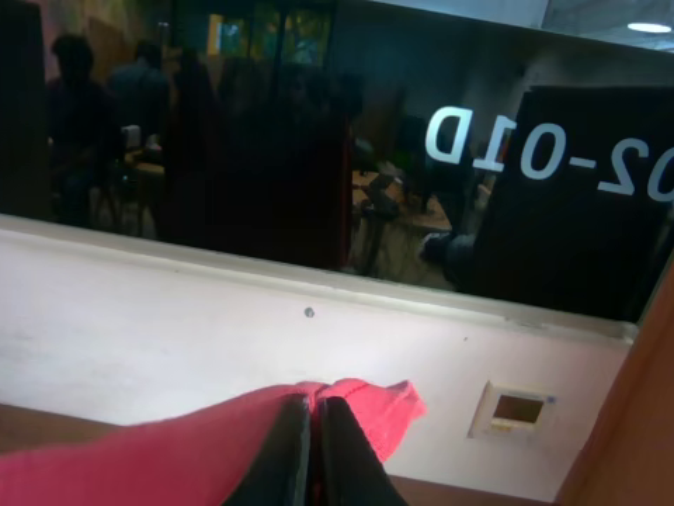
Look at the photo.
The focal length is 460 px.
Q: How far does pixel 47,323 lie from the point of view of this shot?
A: 31.9 in.
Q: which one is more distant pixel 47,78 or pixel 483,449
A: Pixel 483,449.
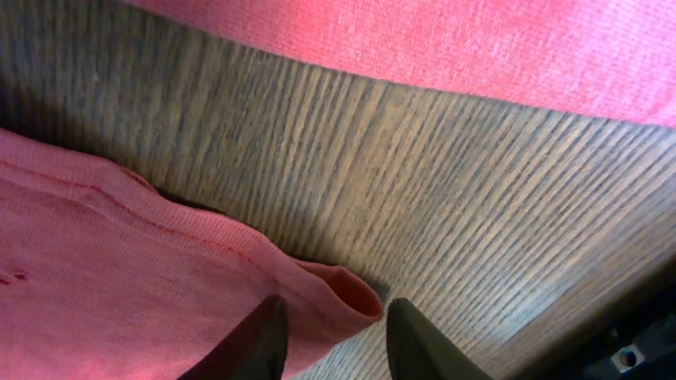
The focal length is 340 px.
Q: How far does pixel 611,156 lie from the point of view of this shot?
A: 2.9 in.
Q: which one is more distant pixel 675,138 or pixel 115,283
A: Pixel 115,283.
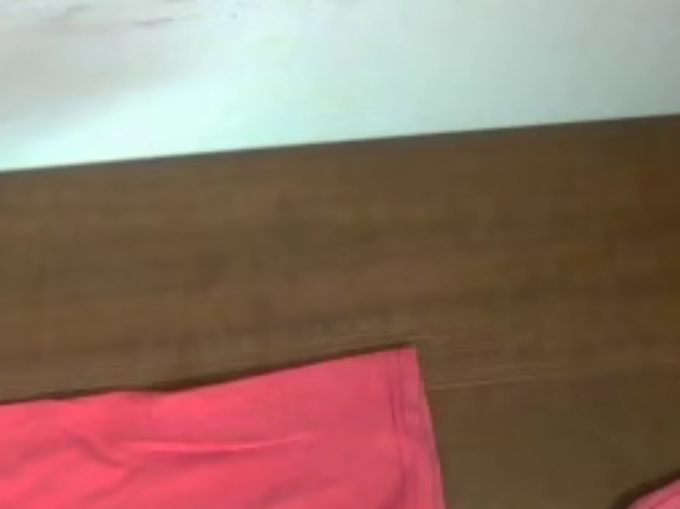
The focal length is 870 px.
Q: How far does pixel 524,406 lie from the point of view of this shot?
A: 17.2 in.
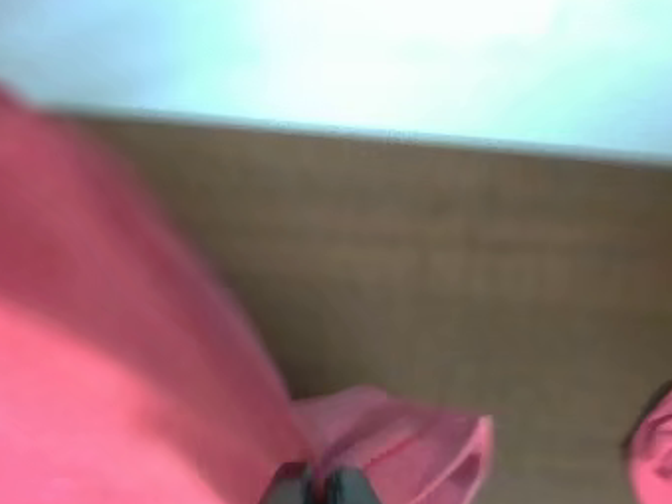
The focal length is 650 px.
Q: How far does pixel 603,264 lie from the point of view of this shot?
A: 22.5 in.
